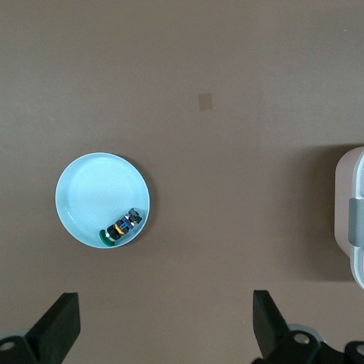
Am I right that the light blue plate at x=93, y=193 is wider than 3 in?

yes

Find the depth of the light blue plate at x=93, y=193.

The depth is 22.7 in.

